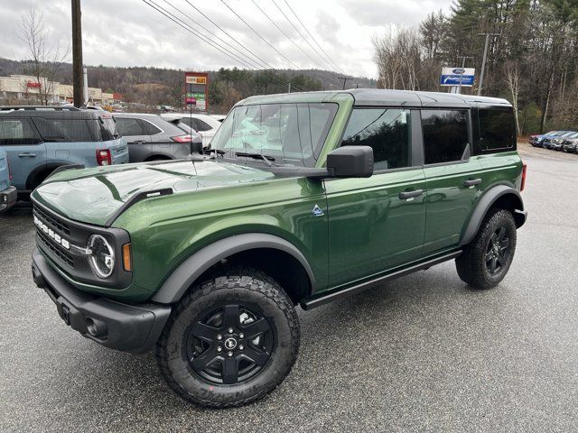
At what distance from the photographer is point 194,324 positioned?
93.5 inches

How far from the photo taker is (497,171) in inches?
163

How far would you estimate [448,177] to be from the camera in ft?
12.0

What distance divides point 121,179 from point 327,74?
57.7 meters

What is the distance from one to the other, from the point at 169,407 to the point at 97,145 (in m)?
5.72

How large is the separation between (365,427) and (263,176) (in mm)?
1613

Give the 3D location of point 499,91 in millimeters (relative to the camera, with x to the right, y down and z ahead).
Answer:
(25486, -15117, 52094)

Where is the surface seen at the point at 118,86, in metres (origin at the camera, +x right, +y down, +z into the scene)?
(-19.62, -15.04, 49.69)

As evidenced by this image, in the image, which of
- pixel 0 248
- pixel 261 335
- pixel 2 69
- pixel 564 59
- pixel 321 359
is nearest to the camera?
pixel 261 335

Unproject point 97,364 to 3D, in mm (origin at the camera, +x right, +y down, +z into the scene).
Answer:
(-1315, 1023, 2967)

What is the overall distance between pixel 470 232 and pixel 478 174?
532 millimetres

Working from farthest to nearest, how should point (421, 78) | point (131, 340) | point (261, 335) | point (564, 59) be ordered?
point (421, 78)
point (564, 59)
point (261, 335)
point (131, 340)

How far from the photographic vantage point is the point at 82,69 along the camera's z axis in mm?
13750

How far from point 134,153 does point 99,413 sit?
778 cm

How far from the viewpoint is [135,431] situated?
234 centimetres

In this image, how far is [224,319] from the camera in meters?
2.45

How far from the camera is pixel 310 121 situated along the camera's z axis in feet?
10.2

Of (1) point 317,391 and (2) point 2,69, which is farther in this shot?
(2) point 2,69

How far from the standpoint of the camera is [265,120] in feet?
11.2

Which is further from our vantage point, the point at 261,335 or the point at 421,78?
the point at 421,78

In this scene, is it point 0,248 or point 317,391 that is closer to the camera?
point 317,391

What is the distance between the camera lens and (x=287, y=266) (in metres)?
2.82

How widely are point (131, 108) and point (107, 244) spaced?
3736 cm
